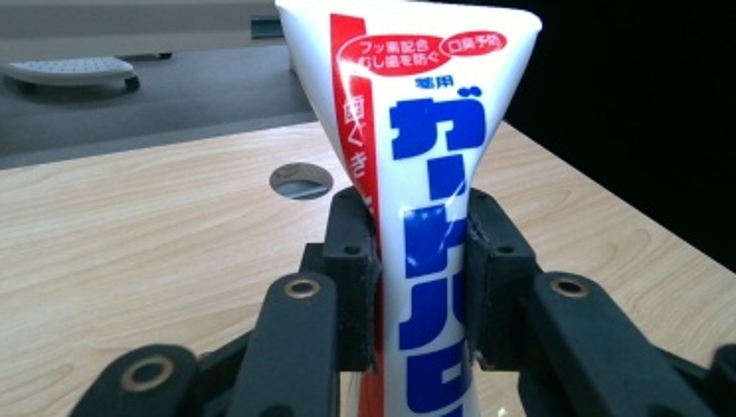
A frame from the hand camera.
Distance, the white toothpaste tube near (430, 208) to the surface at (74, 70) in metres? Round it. Best guess: 1.84 meters.
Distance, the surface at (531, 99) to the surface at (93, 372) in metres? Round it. Best guess: 1.17 meters.
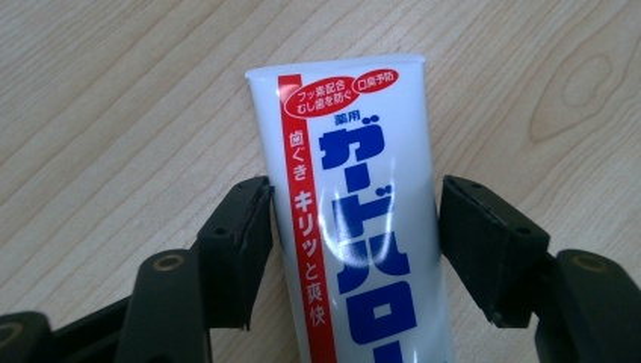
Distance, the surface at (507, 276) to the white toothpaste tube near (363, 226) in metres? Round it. Best guess: 0.04 meters.
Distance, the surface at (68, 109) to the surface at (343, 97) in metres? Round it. Best guess: 0.10 meters.
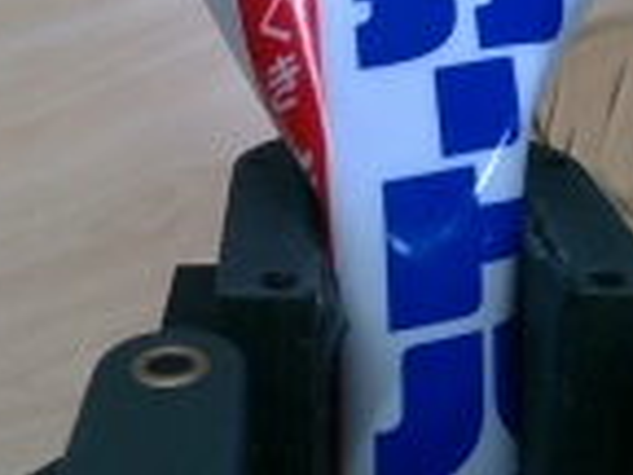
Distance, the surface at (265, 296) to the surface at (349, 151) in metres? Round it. Best guess: 0.02 meters.
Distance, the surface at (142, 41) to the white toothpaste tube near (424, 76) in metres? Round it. Best guess: 0.34 meters.
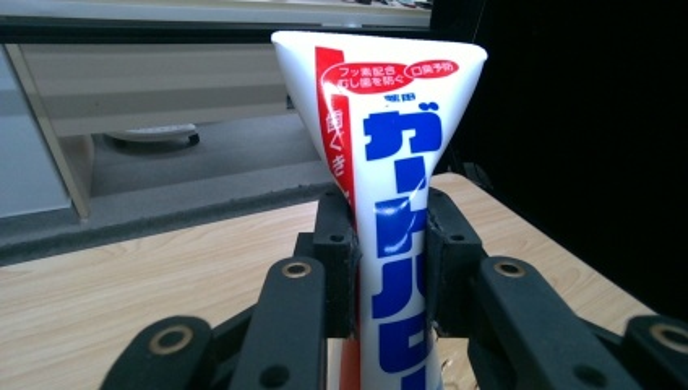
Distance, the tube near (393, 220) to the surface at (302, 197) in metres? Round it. Best guess: 1.48 meters.
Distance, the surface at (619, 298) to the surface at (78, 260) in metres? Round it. Best guess: 0.59 meters.
